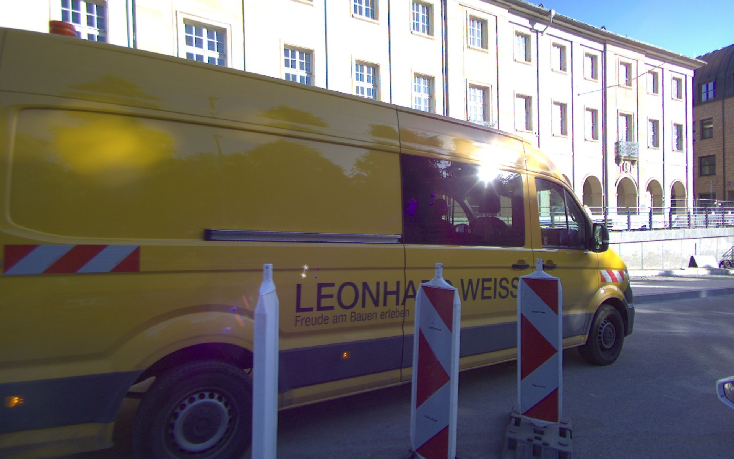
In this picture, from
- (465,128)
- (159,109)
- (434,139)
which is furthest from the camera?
(465,128)

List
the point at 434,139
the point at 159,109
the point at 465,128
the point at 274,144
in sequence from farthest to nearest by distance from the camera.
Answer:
the point at 465,128 → the point at 434,139 → the point at 274,144 → the point at 159,109

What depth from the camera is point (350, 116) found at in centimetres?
286

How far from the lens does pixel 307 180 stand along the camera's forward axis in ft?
8.59

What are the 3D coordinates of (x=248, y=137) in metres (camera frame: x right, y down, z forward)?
(-0.79, -0.59, 2.44)

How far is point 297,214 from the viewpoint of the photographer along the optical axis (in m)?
2.58

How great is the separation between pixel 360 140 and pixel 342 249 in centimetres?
82

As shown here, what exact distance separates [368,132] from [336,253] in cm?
95

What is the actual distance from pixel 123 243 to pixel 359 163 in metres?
1.60

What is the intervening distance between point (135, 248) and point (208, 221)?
40 centimetres

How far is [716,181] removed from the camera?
38941 mm

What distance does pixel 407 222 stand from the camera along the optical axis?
2948mm

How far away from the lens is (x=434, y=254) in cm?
312

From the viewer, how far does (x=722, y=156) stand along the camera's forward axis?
38459 mm

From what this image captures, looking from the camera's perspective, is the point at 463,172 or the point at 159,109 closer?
the point at 159,109

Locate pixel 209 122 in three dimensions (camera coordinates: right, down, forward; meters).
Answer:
(-0.99, -0.65, 2.32)

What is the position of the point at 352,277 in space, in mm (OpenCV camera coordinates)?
(-123, 314, 2737)

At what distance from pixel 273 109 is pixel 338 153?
53cm

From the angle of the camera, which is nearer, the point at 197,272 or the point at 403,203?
the point at 197,272

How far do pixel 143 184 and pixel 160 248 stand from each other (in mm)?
367

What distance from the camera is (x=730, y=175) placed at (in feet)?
125

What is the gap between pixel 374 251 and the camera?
2.85 meters

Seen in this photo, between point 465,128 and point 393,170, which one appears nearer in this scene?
point 393,170
